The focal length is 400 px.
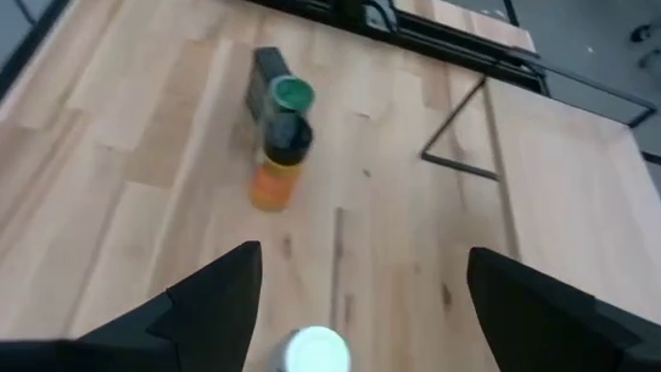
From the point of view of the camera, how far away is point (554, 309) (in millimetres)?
71

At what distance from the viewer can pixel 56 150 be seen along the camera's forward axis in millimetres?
398

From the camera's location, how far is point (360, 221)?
1.526 feet

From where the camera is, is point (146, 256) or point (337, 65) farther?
point (337, 65)

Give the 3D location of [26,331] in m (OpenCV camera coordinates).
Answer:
(-0.246, 0.117, 0.313)

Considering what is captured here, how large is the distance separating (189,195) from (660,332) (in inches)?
16.07

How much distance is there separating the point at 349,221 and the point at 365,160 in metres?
0.096

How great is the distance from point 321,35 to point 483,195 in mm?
343

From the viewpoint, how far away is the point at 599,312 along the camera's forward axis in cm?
6.9

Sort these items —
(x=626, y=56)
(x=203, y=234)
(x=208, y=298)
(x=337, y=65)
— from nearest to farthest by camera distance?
(x=208, y=298), (x=203, y=234), (x=337, y=65), (x=626, y=56)

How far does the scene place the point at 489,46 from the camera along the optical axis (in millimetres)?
715

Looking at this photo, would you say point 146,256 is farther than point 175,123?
No

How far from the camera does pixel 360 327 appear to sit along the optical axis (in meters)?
0.399

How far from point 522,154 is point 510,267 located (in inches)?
13.02

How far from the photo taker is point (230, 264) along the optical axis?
89mm

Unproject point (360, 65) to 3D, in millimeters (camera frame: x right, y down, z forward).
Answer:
(47, -185, 611)

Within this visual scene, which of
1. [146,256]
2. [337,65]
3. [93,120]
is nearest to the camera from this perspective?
[146,256]

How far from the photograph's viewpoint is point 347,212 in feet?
1.528

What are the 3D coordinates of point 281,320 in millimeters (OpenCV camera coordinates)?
(-47, 130, 379)

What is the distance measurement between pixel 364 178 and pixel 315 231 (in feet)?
0.337

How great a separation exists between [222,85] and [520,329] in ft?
1.599

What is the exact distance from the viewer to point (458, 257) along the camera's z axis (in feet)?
1.574

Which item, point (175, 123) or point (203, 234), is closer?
point (203, 234)
